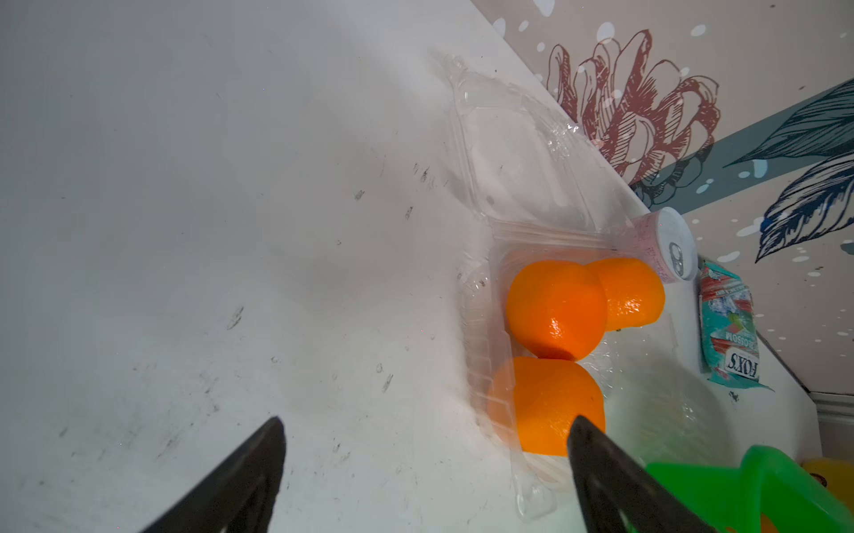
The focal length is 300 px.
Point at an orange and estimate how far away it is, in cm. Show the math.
Position in the image: (556, 308)
Edge pixels: (505, 305), (606, 313)
Apparent span = √((606 - 505)² + (313 - 305)²) = 101 px
Physical span ≈ 7.1 cm
Distance = focal length × physical span / apparent span = 300 × 7.1 / 101 = 21.1 cm
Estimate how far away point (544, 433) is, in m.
0.180
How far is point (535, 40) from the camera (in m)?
0.365
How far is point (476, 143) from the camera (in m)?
0.289
